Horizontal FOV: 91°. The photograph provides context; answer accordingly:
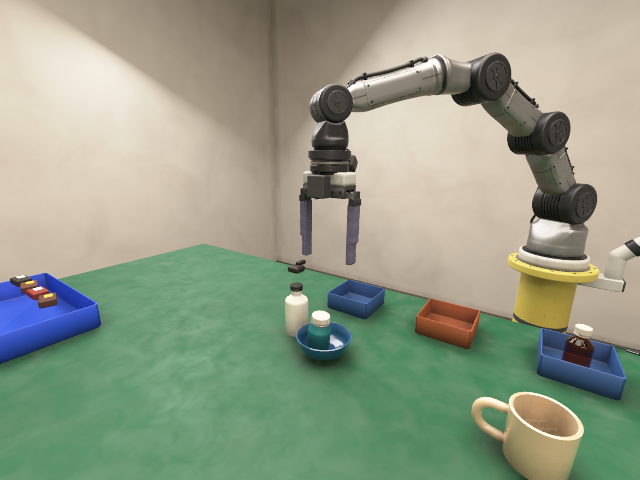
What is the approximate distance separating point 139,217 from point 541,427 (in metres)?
2.443

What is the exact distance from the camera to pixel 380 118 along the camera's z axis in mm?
2536

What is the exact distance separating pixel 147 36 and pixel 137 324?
225.1 centimetres

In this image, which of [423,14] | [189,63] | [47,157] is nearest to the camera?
[47,157]

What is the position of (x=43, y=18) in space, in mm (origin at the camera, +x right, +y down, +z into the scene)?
(-1470, -1177, 1664)

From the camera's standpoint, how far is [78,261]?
196.0 cm

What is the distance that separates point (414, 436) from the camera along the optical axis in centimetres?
38.6

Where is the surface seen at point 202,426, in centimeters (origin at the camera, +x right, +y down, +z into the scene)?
(-14.9, 23.7, 39.7)

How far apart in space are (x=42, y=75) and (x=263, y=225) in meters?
1.961

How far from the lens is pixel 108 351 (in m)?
0.549

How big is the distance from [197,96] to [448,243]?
7.439 ft

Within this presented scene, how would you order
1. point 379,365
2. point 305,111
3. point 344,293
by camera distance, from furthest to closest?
1. point 305,111
2. point 344,293
3. point 379,365

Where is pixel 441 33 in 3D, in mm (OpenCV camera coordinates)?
(843, -1433, 2173)

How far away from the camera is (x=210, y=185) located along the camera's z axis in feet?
8.745

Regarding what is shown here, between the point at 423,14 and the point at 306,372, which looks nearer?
the point at 306,372

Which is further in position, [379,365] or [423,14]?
[423,14]

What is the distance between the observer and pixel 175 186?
2.410 m

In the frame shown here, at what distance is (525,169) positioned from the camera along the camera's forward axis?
205.5 centimetres

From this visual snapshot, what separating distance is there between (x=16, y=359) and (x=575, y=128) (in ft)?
8.513

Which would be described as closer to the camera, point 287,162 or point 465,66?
point 465,66

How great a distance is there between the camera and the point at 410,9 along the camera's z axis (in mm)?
2253

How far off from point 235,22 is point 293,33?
515mm

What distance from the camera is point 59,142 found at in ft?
5.893
